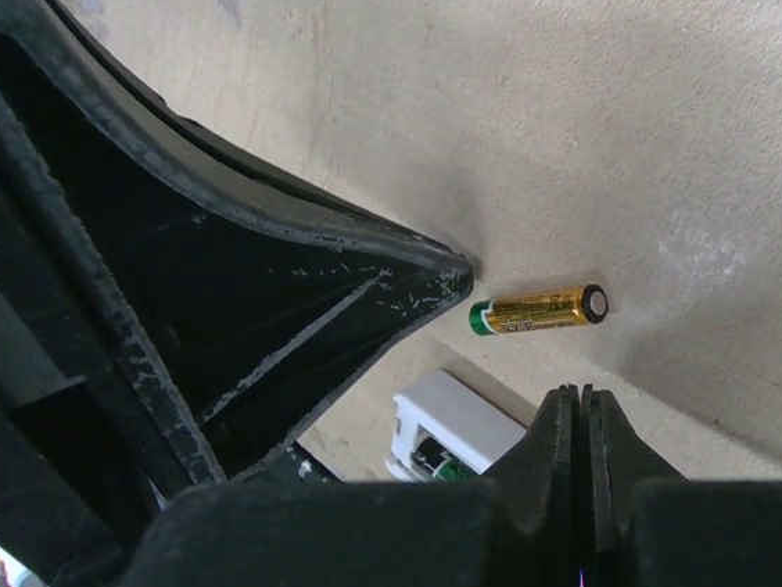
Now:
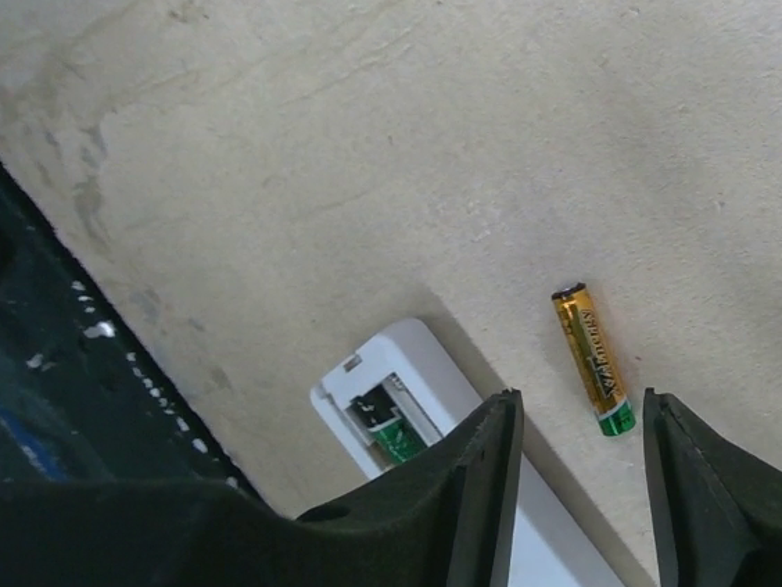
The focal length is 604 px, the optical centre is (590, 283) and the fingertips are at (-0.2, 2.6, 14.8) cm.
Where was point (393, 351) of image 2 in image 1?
[411, 405]
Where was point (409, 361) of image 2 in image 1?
[430, 415]
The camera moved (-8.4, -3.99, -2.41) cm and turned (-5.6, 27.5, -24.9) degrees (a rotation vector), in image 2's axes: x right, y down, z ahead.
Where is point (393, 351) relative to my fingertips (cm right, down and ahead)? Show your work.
Match in image 1: (411, 405)
Lens distortion: small
Corrected for the turn = (411, 405) rotated by (5.6, -27.5, 24.9) degrees = (-18, 184)
Shift in x = -18 - 393 = -411 px
Pixels from centre = -18 - 590 = -608 px
Depth = (focal length * move right - pixels from centre * move ahead) / shift = (604 * (-8.4) - (-608) * (-2.41)) / (-411) = (-5073.6 - 1465.28) / (-411) = -6538.88 / (-411) = 15.9 cm
Right of the camera = (x - centre x) * depth / focal length = (393 - 590) * 15.9 / 604 = -5.2 cm
Down from the camera = (y - centre y) * depth / focal length = (351 - 283) * 15.9 / 604 = 1.8 cm
Offset = (right, down, depth) - fingertips = (-5.2, 1.8, 15.9) - (-0.2, 2.6, 14.8) = (-5.0, -0.8, 1.1) cm
If I closed now, would that point be between the fingertips? no
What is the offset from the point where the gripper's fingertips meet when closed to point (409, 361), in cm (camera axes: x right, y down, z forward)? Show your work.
Match in image 1: (430, 415)
Lens distortion: small
Corrected for the turn = (430, 415) rotated by (5.6, -27.5, 24.9) degrees = (8, 207)
Shift in x = 8 - 409 = -401 px
Pixels from centre = 8 - 590 = -582 px
Depth = (focal length * move right - pixels from centre * move ahead) / shift = (604 * (-8.4) - (-582) * (-2.41)) / (-401) = (-5073.6 - 1402.62) / (-401) = -6476.22 / (-401) = 16.2 cm
Right of the camera = (x - centre x) * depth / focal length = (409 - 590) * 16.2 / 604 = -4.9 cm
Down from the camera = (y - centre y) * depth / focal length = (361 - 283) * 16.2 / 604 = 2.1 cm
Offset = (right, down, depth) - fingertips = (-4.9, 2.1, 16.2) - (-0.2, 2.6, 14.8) = (-4.7, -0.5, 1.4) cm
If I closed now, would that point be between the fingertips? maybe
